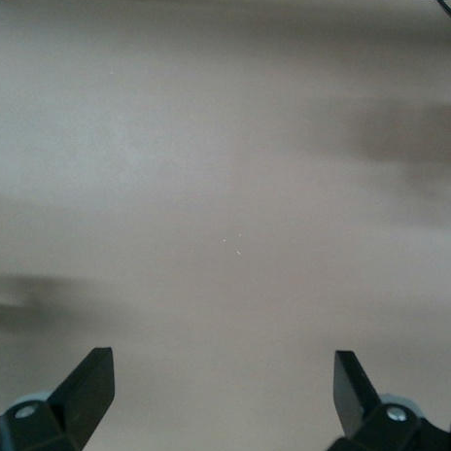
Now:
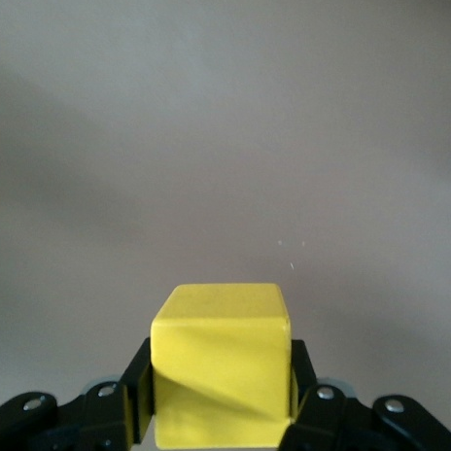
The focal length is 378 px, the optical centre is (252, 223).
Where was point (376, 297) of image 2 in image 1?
[303, 253]
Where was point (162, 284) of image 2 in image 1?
[159, 300]
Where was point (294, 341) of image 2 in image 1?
on the gripper
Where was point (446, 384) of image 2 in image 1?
[378, 294]
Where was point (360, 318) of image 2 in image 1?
[299, 271]
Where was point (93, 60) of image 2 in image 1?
[65, 172]
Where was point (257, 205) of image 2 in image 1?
[200, 222]
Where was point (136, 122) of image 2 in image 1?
[104, 200]
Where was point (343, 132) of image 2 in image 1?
[236, 155]
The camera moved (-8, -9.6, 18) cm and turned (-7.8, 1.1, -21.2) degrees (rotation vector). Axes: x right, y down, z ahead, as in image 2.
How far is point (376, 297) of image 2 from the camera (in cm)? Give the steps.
Same point in image 1: (303, 253)
Lens distortion: small
With the camera's turn undone = (303, 253) rotated by (7.8, -1.1, 21.2) degrees = (291, 218)
Parallax in x = 291 − 376 = -85 px
Pixels from centre = 291 − 252 = 39 px
Depth = (focal length × move right − pixels from centre × move ahead) / parallax = (378 × (-8) − 39 × 18) / (-85) = (-3024 − 702) / (-85) = -3726 / (-85) = 43.8 cm
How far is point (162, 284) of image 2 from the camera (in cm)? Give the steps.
Same point in image 1: (159, 300)
Lens distortion: small
With the camera's turn undone = (159, 300) rotated by (7.8, -1.1, 21.2) degrees = (140, 209)
Parallax in y = 209 − 284 = -75 px
Pixels from centre = 209 − 223 = -14 px
Depth = (focal length × move down − pixels from centre × move ahead) / parallax = (378 × (-9.6) − (-14) × 18) / (-75) = (-3628.8 − (-252)) / (-75) = -3376.8 / (-75) = 45.0 cm
